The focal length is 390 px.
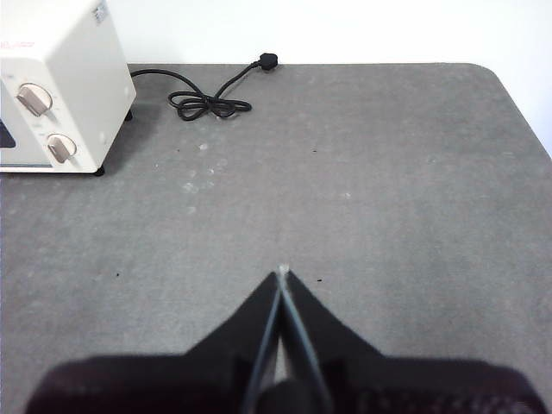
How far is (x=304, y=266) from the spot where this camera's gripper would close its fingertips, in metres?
0.36

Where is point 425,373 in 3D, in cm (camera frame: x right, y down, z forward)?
(2.0, 2.4, 5.5)

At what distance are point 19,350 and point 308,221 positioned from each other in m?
0.36

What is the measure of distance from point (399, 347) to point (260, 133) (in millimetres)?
405

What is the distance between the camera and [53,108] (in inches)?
18.66

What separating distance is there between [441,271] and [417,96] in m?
0.39

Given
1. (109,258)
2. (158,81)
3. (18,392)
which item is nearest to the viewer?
(18,392)

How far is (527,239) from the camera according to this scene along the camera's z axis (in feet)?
1.67

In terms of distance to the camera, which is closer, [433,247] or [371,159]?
[433,247]

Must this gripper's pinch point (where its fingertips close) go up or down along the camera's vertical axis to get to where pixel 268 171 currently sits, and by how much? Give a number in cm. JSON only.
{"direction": "up", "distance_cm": 8.0}

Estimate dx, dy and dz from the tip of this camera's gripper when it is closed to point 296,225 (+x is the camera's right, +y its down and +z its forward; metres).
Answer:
(0.018, 0.001, 0.395)

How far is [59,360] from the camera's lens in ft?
1.34

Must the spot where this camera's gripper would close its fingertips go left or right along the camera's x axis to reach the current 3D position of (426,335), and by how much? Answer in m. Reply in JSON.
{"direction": "right", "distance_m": 0.156}

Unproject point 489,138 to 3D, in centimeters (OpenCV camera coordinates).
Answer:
(34.3, -11.2, 64.9)

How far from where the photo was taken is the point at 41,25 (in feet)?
1.54

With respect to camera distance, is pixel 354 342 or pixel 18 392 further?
pixel 18 392

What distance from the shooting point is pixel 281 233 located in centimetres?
51.9

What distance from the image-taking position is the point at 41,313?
443mm

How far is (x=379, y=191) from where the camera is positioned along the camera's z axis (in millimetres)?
570

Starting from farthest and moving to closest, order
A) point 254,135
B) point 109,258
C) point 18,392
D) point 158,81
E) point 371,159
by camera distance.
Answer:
1. point 158,81
2. point 254,135
3. point 371,159
4. point 109,258
5. point 18,392

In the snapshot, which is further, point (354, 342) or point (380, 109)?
point (380, 109)

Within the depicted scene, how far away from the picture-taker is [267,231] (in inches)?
20.54

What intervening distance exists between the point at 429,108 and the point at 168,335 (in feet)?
1.90

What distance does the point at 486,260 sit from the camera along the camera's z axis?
1.602 ft

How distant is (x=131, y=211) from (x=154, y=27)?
42.5 centimetres

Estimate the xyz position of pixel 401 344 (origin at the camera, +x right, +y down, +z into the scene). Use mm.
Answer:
(127, 149, 419)

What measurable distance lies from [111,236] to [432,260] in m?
0.42
